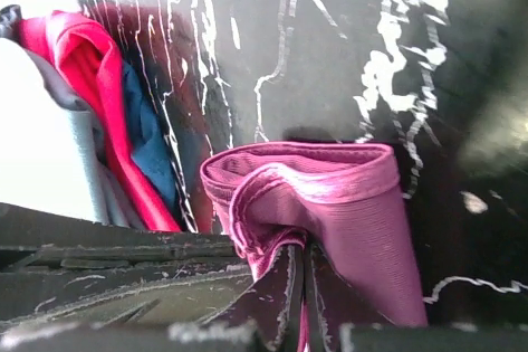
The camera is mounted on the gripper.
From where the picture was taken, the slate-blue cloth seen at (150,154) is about 27cm away.
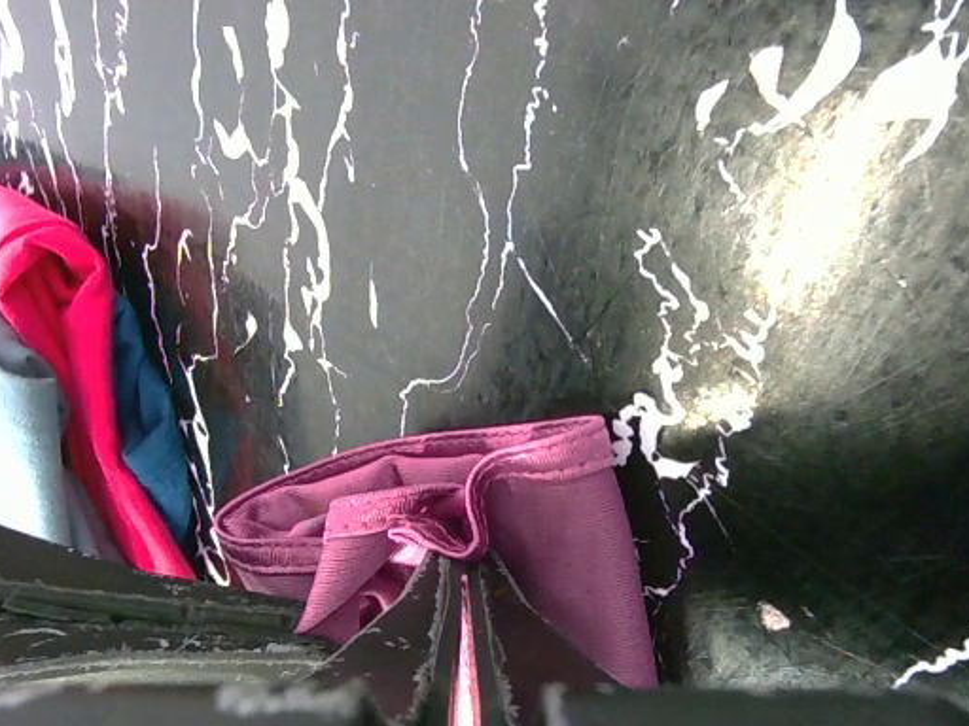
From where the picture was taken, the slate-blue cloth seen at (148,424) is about 27cm away.
